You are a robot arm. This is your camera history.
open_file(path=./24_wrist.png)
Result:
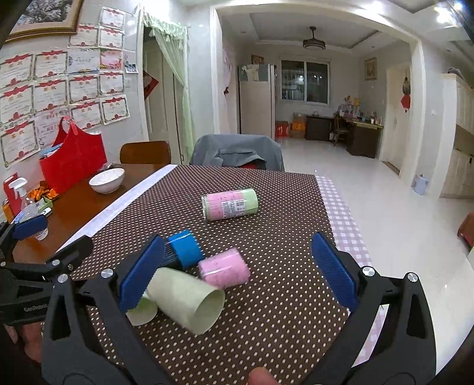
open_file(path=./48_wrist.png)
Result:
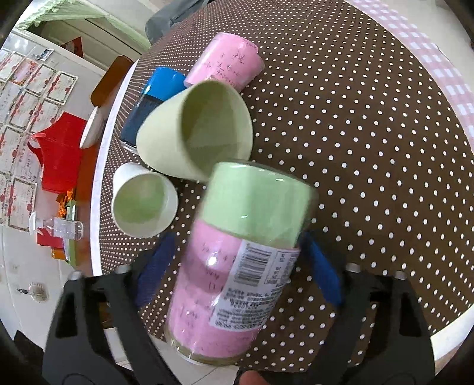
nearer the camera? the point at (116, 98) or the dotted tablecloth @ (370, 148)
the dotted tablecloth @ (370, 148)
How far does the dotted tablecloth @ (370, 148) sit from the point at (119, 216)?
0.23 metres
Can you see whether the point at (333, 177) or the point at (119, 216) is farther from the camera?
the point at (119, 216)
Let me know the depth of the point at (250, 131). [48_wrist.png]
0.16 metres
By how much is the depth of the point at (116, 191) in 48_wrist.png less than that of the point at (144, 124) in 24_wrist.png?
1.34 metres
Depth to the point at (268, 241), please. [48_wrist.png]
0.08 metres
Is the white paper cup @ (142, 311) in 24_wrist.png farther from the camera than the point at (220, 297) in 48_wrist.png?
yes
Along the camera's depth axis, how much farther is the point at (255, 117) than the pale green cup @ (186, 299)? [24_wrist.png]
3.51 metres
